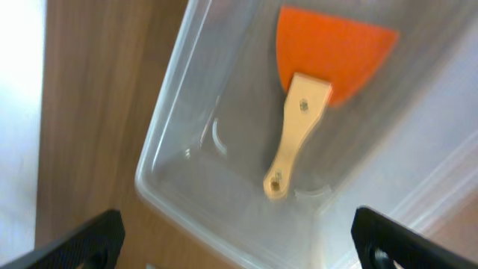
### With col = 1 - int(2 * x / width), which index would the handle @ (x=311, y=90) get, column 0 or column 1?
column 0

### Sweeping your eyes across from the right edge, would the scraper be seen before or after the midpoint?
before

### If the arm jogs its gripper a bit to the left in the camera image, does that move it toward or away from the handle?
away from

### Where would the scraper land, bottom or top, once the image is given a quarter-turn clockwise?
bottom

